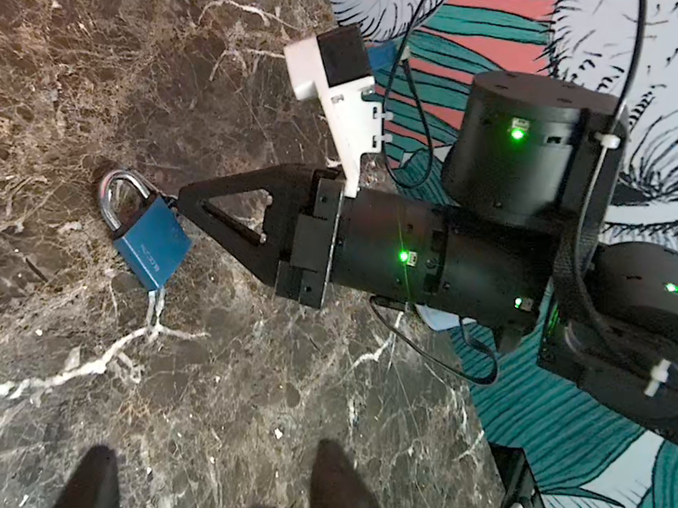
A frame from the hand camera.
Distance of pixel <342, 501> from the lens?
A) 44 millimetres
B) 86 millimetres

B

Can you tell how far pixel <306, 14> is from the camera?
A) 364 millimetres
B) 575 millimetres
C) 909 millimetres

B

Can you tell if pixel <10, 370> is closer to the camera than pixel <223, 496>?
A) No
B) Yes

B

What depth would a depth sensor at the camera report for pixel <556, 213>?
A) 547 millimetres
B) 294 millimetres
C) 1893 millimetres
D) 1018 millimetres

B

the depth at pixel <592, 256>?
A) 1266 millimetres
B) 324 millimetres
C) 640 millimetres
D) 2502 millimetres

B

Estimate the camera's range to pixel <396, 495>.
A) 278 millimetres
B) 147 millimetres
C) 994 millimetres
D) 526 millimetres

D

